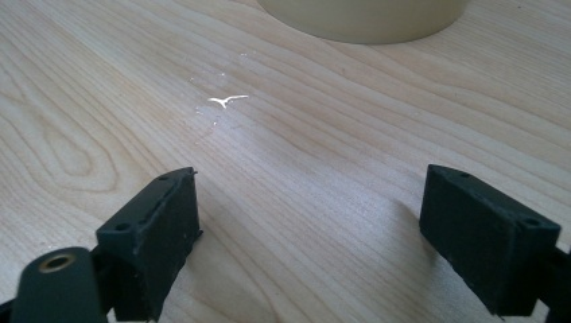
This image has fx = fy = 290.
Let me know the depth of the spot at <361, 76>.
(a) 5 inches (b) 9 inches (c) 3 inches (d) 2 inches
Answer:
a
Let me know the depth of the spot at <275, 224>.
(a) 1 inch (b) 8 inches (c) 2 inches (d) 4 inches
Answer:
d
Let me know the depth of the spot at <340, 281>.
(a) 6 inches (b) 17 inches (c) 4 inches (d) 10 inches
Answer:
c
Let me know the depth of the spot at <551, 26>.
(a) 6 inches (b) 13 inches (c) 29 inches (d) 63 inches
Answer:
a
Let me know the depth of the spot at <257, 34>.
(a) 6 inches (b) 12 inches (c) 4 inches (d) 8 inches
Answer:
a
